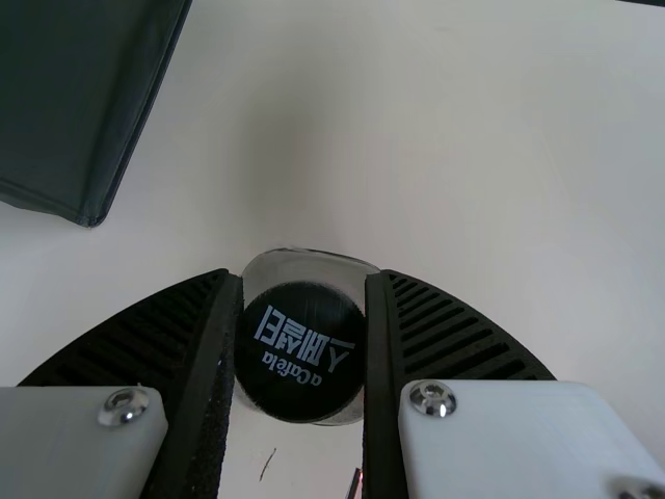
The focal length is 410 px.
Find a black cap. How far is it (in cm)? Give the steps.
Pixel: (301, 333)
Edge pixels: (300, 282), (300, 421)
Size in pixels = 421 - 282 = 139 px
Real size ~ 3.8 cm
Distance from the camera = focal length * real size / size in pixels = 410 * 3.8 / 139 = 11.2 cm
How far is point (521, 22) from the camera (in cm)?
30.8
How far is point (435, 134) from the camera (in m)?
0.30
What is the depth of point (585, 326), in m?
0.26
